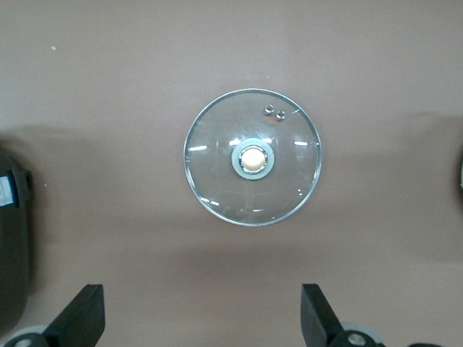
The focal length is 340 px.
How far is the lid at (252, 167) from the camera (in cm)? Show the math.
Physical size ~ 23.9 cm
Endpoints: (252, 89), (252, 225)
Size in pixels = 225 - 89 = 136 px
Distance = focal length * physical size / size in pixels = 340 * 23.9 / 136 = 59.7 cm
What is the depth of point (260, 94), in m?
0.577
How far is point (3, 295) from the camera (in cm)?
50.3
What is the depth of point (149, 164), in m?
0.594
